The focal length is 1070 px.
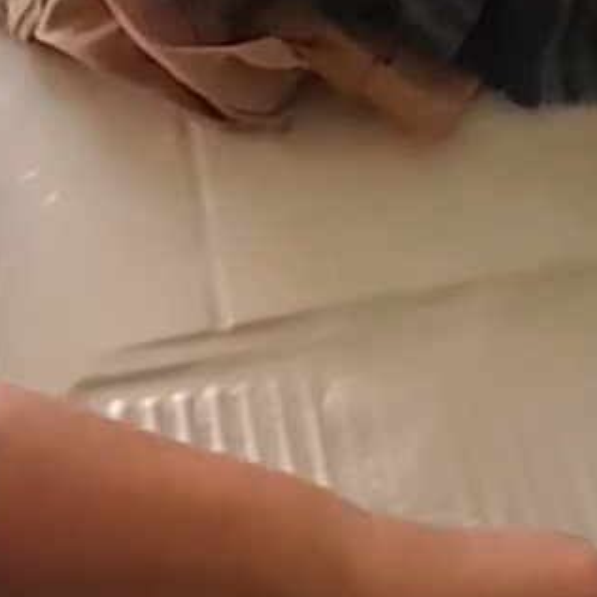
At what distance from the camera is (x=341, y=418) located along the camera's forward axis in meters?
0.499

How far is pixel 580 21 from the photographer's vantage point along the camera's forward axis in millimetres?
588

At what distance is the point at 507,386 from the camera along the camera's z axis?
0.500 metres

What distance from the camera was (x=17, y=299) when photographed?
573 millimetres

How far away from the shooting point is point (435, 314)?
1.726 ft

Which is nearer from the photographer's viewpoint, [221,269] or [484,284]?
[484,284]

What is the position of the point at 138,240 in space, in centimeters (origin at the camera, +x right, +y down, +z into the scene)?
(-8.4, -3.2, 58.6)

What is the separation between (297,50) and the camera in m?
0.558

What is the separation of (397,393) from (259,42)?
0.631ft

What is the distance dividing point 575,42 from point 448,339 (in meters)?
0.200

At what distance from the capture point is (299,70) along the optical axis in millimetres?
561

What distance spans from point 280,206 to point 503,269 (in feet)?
0.422

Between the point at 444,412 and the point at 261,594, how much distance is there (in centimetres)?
17.8

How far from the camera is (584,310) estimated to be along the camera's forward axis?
51.8cm

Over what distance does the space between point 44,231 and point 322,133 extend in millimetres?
155

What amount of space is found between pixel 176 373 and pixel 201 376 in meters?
0.011

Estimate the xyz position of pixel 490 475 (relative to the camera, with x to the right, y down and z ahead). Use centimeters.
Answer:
(8.6, 7.9, 48.3)

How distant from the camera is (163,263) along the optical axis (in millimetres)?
587

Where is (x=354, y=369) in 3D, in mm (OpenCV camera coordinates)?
(27, 33, 513)
